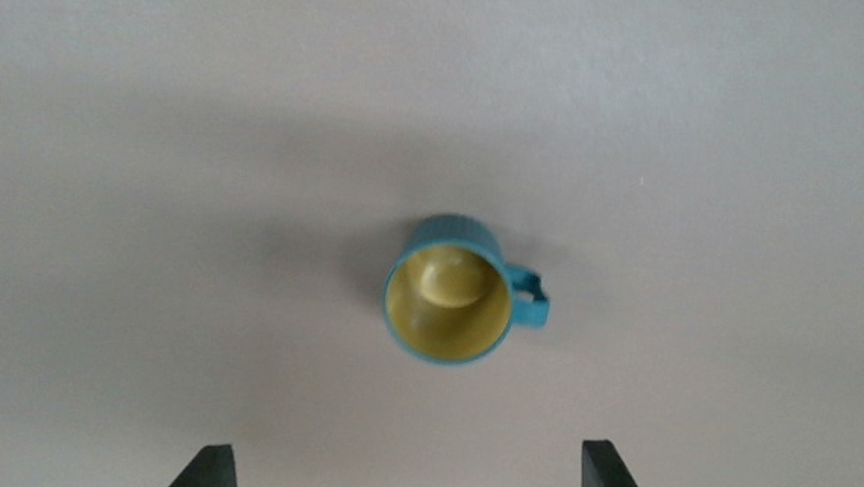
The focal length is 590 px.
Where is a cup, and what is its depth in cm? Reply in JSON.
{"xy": [455, 298], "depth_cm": 44.4}
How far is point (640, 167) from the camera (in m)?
0.423
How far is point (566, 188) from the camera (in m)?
0.430
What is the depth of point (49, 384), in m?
0.495
